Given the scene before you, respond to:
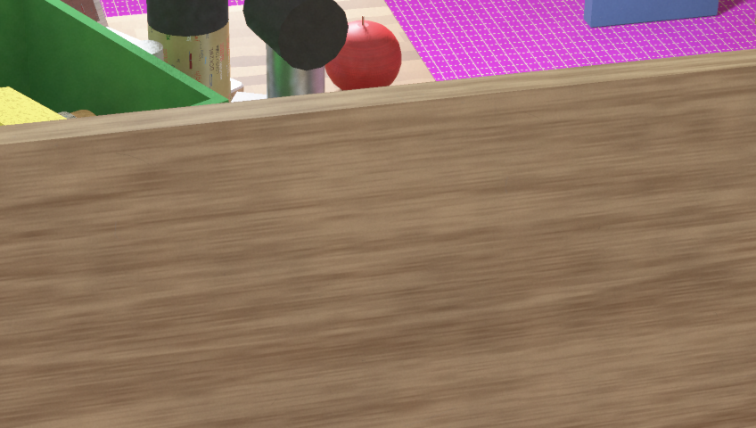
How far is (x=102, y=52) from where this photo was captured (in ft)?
5.092

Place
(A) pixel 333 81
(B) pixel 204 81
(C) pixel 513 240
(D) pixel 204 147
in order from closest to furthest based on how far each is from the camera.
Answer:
(D) pixel 204 147, (C) pixel 513 240, (B) pixel 204 81, (A) pixel 333 81

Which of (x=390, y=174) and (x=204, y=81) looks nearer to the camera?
(x=390, y=174)

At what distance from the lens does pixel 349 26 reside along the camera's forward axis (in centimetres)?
192.3

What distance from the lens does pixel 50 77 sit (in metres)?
1.640

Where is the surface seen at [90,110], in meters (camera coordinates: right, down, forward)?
(-0.247, -0.089, 1.602)

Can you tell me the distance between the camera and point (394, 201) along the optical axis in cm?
98.1

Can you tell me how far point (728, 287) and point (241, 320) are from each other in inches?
11.14

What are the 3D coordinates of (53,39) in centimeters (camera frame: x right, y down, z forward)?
(-28.0, -15.0, 161.2)

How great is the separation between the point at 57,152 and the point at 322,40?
2.362 feet

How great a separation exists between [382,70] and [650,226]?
905 millimetres

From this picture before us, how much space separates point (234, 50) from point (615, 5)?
1796 mm

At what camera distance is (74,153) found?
92.0 cm

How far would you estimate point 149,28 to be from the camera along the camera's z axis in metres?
1.735

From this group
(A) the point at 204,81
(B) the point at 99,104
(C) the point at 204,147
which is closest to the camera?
(C) the point at 204,147

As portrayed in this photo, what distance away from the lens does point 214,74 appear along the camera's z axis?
5.724ft

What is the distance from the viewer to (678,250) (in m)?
1.044

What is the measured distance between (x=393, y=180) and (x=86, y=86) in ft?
2.225

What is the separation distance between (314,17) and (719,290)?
2.066 ft

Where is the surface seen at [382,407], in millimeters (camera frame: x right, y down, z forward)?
(3, 108, 1046)

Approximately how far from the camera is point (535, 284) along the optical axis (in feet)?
3.381

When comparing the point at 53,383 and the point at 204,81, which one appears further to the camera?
the point at 204,81

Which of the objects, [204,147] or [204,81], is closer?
[204,147]
